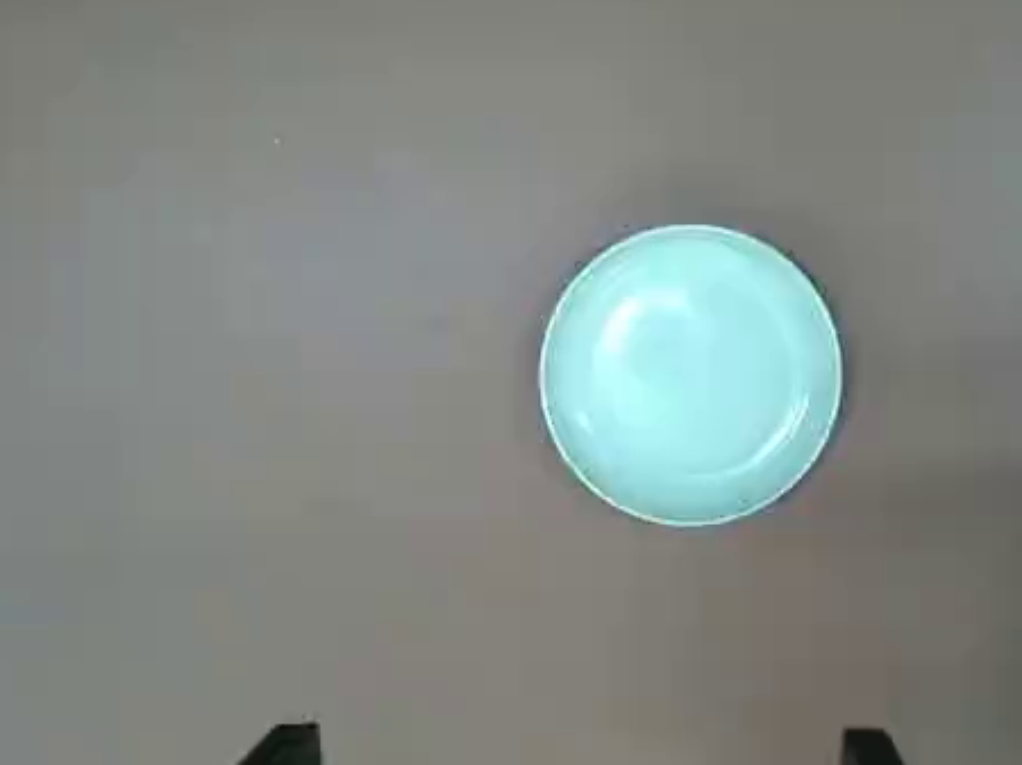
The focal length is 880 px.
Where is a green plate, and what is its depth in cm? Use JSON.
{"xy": [691, 352], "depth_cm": 59.4}
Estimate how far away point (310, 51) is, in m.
0.585
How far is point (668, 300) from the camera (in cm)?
58.9
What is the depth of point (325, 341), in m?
0.617
